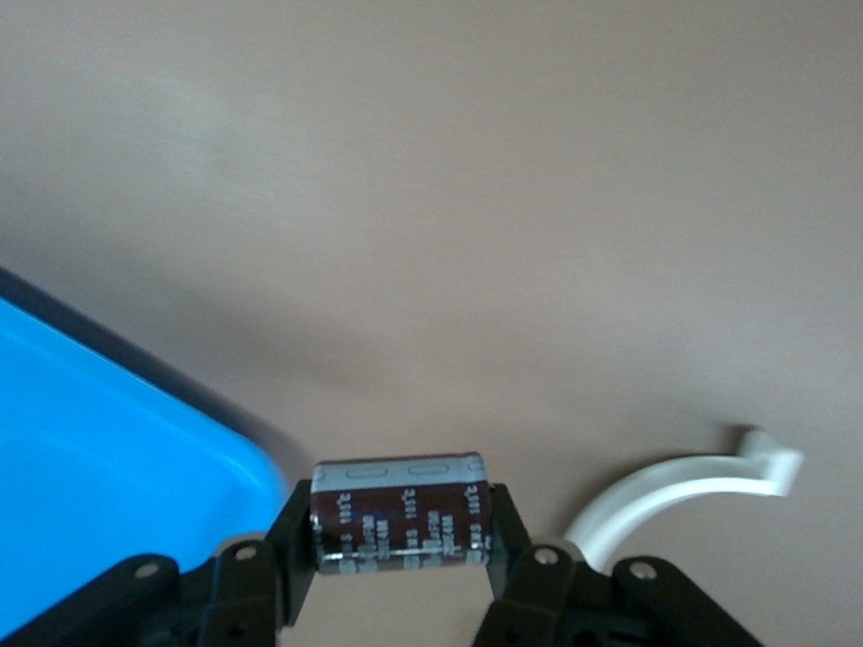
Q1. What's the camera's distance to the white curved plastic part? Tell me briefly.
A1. Roughly 10.3 inches from the viewpoint.

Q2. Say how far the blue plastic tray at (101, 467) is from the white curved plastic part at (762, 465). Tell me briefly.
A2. It comes to 13.6 inches.

